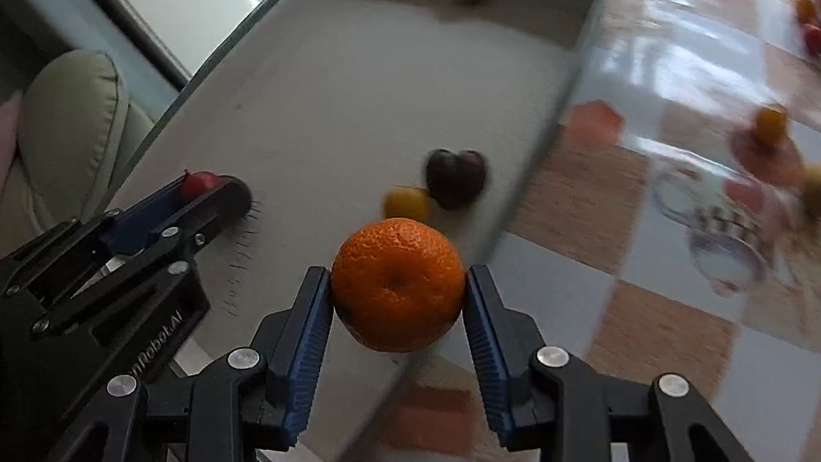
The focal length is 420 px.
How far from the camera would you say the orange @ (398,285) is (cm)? 10.4
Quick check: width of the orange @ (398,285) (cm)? 3.7
